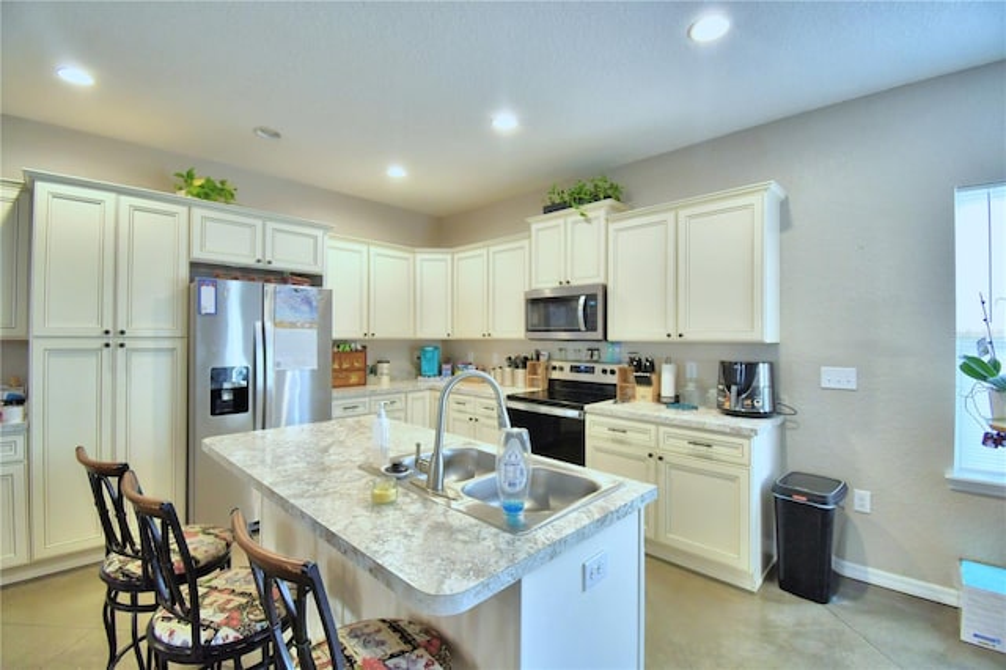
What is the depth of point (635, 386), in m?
3.359
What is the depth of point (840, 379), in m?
2.656
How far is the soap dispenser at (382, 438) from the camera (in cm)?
174.1
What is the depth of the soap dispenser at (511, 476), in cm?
125.5
